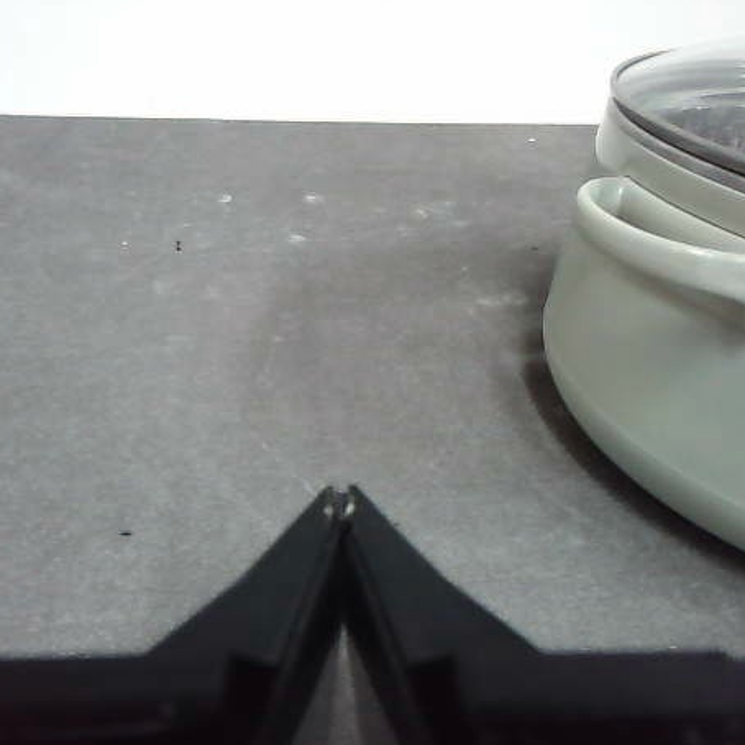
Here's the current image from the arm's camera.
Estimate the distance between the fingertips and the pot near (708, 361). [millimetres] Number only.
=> 156
